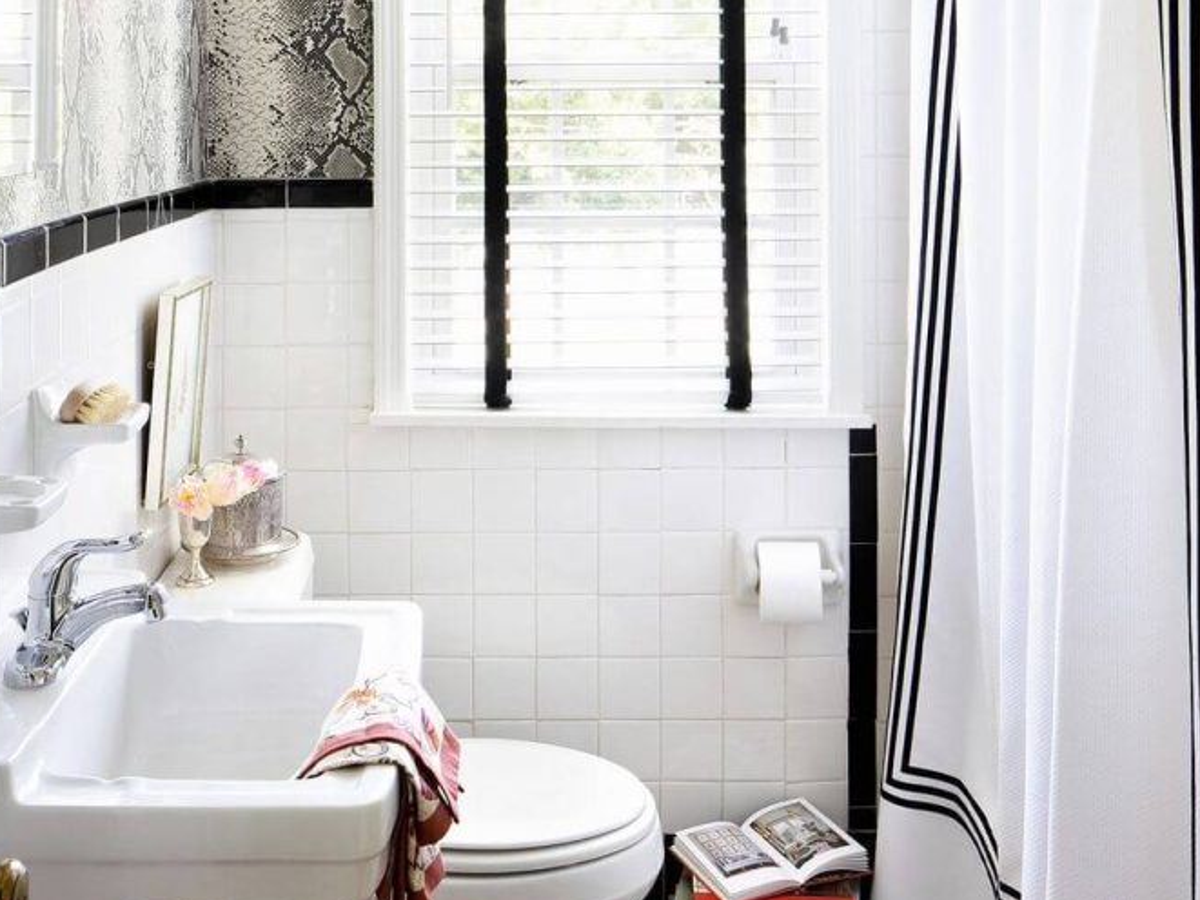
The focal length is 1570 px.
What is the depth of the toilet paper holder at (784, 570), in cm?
297.5
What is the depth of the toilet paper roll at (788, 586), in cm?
287.7
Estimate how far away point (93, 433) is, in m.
1.857
